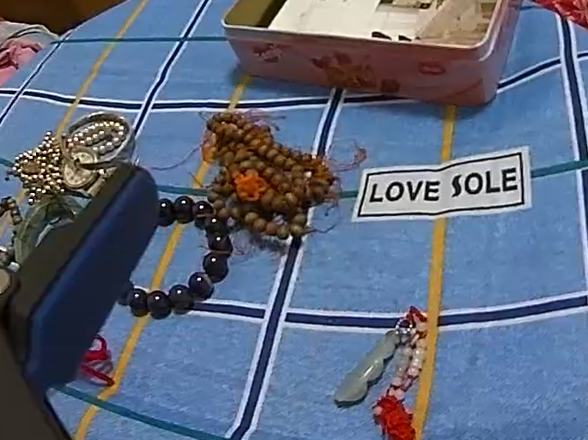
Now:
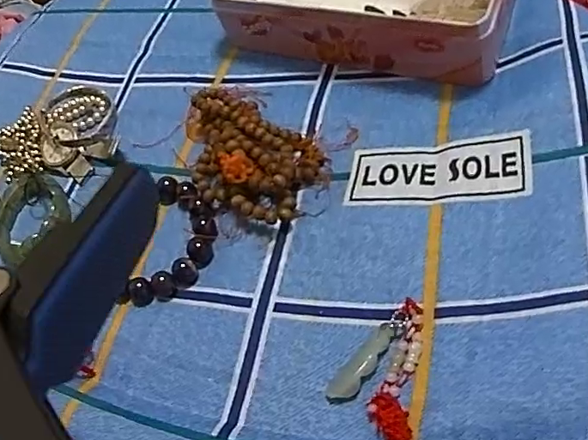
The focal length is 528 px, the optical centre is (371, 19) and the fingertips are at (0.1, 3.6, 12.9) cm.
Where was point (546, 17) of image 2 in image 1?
[545, 38]
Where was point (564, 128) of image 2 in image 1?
[562, 144]
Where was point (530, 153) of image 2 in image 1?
[529, 168]
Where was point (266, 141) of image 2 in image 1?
[278, 161]
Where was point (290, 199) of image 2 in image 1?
[301, 216]
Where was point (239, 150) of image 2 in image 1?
[252, 170]
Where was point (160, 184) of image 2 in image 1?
[176, 203]
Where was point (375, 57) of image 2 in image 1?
[382, 81]
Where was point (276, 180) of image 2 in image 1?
[288, 198]
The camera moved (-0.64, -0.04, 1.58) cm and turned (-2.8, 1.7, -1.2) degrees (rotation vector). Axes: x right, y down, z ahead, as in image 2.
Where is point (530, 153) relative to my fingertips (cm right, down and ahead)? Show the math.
Match in image 1: (529, 168)
Lens distortion: too large to triangulate
Depth by eye ≈ 26.2 cm
Right of the camera ≈ 8.3 cm
Down from the camera ≈ 7.0 cm
From the fingertips = (right, down, depth) - fingertips = (8.3, 7.0, 26.2) - (0.1, 3.6, 12.9) = (8.2, 3.4, 13.3) cm
If I closed now, would that point be between the fingertips? no
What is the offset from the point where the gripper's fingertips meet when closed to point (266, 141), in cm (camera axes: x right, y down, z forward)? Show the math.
Match in image 1: (278, 161)
Lens distortion: small
With the camera's turn undone = (278, 161) rotated by (2.8, -1.7, 1.2) degrees = (260, 132)
Shift in y = 132 - 141 = -9 px, too small to triangulate
Depth by eye ≈ 28.8 cm
Right of the camera ≈ -5.9 cm
Down from the camera ≈ 6.8 cm
From the fingertips = (right, down, depth) - fingertips = (-5.9, 6.8, 28.8) - (0.1, 3.6, 12.9) = (-6.0, 3.2, 15.9) cm
If I closed now, would that point be between the fingertips? no
